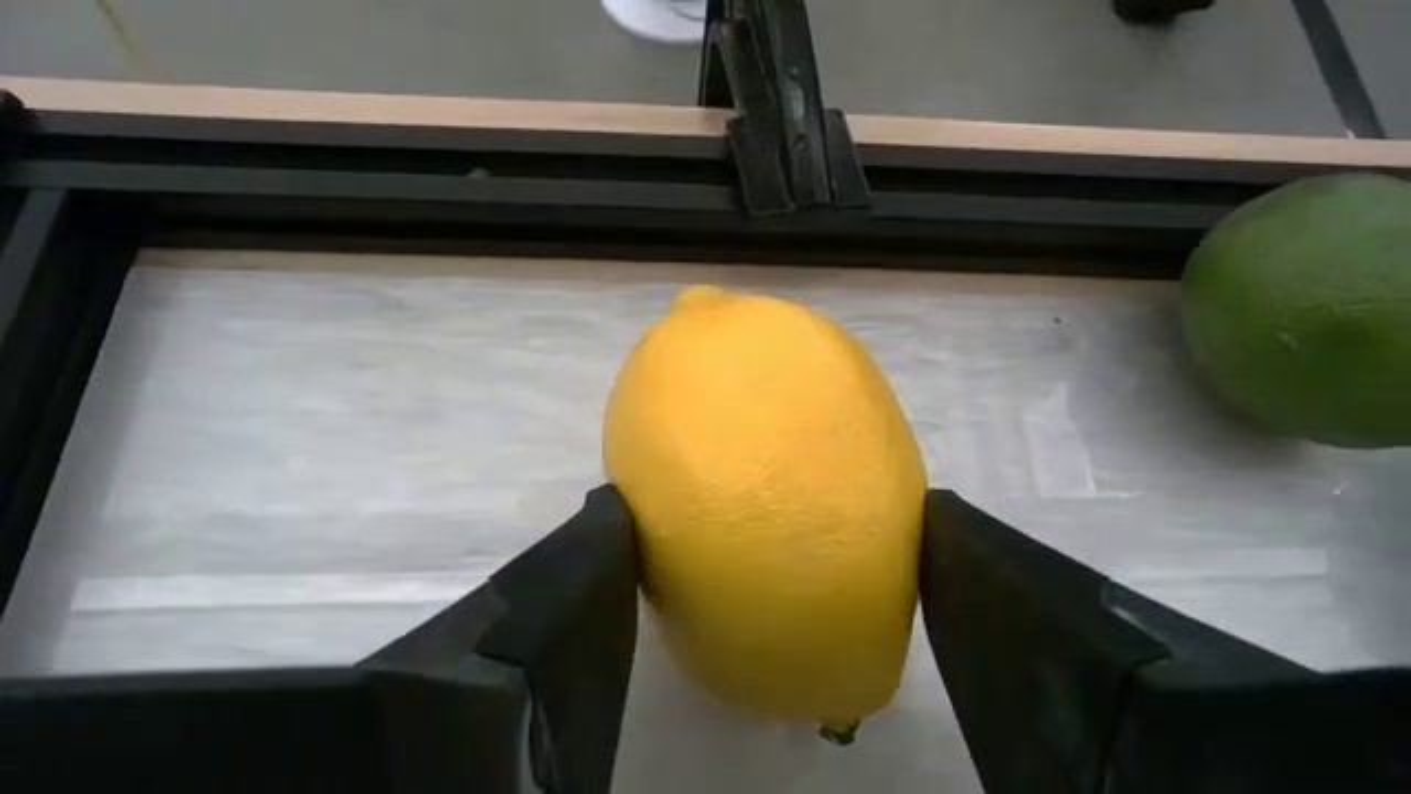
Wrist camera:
**Wider than 1 inch? I mean the lemon seen at [761, 455].**
Yes.

**distance camera the lemon seen at [761, 455]
No need to be exact.**
Approximately 4 inches.

**length the lemon seen at [761, 455] please
No need to be exact.**
Approximately 2 inches.

